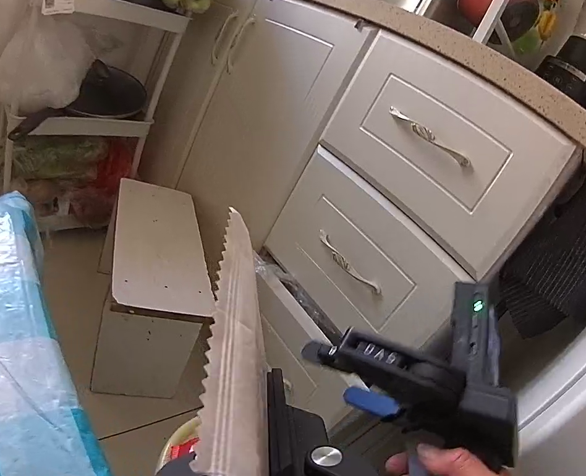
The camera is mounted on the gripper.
distance from camera to the spot at pixel (112, 36):
29.4 inches
the spot at pixel (407, 363) depth estimate:
8.7 inches
which farther the spot at pixel (279, 306) vs the spot at pixel (488, 208):
The spot at pixel (279, 306)
depth reading for the spot at pixel (128, 336):
21.8 inches
distance between the spot at pixel (112, 36) and the spot at pixel (174, 382):
31.5 inches
larger camera distance the spot at pixel (14, 348) or the spot at pixel (174, 382):
The spot at pixel (174, 382)
the spot at pixel (14, 348) to the spot at pixel (279, 306) straight line:
18.4 inches
